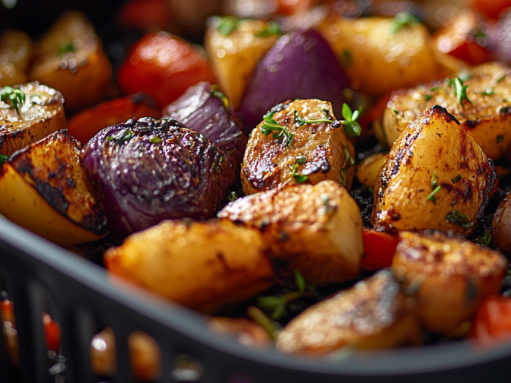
**the depth at the red tomato piece seen at (163, 67)? (Unit: centimetres) Return JSON.**
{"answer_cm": 48.1}

**Measure how far the red tomato piece seen at (163, 67) and the spot at (419, 158) are from each other. (Unit: centimetres) Return JSON.**
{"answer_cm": 13.3}

**Okay, the spot at (214, 106) versus the golden brown potato seen at (194, 262): which one's closer to the camera? Return JSON.**
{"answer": "golden brown potato seen at (194, 262)"}

**Give me the depth of the pale potato flesh seen at (306, 228). (Unit: centimetres) Return JSON.**
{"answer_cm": 36.8}

**I'm wondering how far the spot at (387, 286) is from the golden brown potato seen at (194, 262). (Unit: centimetres) Return JSON.**
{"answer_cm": 5.6}

**Find the depth of the spot at (419, 158). (Unit: centimetres) Return JSON.**
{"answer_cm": 39.3}

**Report the depth value at the spot at (387, 286). (Unit: centimetres) Return JSON.**
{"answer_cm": 34.4}

**What's the spatial distance between the spot at (214, 106) and the pale potato flesh seen at (306, 228)? (Unit: centimetres) Return JSON.**
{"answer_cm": 8.8}

